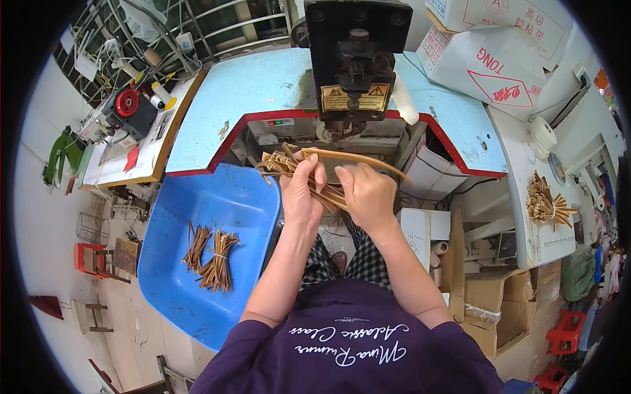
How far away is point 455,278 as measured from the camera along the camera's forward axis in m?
0.69

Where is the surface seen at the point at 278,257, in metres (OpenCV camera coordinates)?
(-0.073, 0.089, 0.311)

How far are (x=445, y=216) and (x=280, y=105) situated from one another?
32.46 inches

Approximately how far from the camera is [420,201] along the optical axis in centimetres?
105.7

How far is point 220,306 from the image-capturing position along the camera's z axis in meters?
0.60

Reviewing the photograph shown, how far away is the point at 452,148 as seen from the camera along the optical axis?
0.43 meters

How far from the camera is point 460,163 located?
418 millimetres

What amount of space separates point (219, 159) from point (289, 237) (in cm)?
32.3

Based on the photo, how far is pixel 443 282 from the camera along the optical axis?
0.78 meters

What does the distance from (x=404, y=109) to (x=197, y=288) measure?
2.805 feet

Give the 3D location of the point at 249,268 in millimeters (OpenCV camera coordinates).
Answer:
(-263, 236, 648)

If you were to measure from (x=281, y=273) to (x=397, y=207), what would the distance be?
34.40 inches

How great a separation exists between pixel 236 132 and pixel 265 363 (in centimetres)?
51.8

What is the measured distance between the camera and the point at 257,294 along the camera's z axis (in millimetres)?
320

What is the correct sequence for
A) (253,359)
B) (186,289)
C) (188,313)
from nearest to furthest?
(253,359) → (188,313) → (186,289)

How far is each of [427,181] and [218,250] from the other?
3.038ft

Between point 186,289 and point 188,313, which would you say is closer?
point 188,313

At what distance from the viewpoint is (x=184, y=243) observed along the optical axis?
674 mm

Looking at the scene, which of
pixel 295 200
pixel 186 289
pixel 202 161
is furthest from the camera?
pixel 186 289

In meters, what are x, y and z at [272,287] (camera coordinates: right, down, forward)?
(-0.086, 0.143, 0.307)

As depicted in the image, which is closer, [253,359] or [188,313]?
[253,359]

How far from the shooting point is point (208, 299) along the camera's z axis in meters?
0.61
